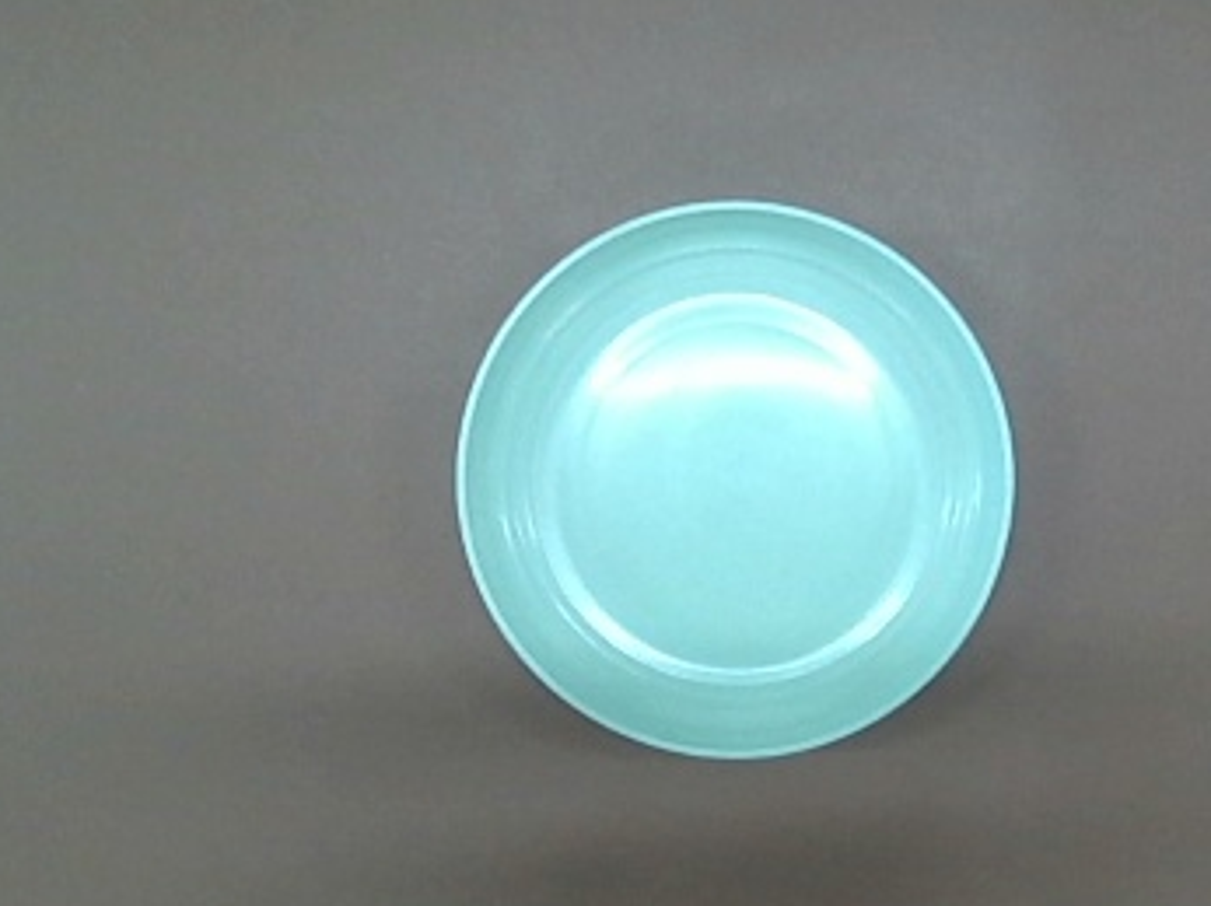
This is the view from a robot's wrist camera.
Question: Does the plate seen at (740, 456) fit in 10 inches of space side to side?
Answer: yes

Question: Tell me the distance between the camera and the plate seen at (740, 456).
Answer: 19.7 inches

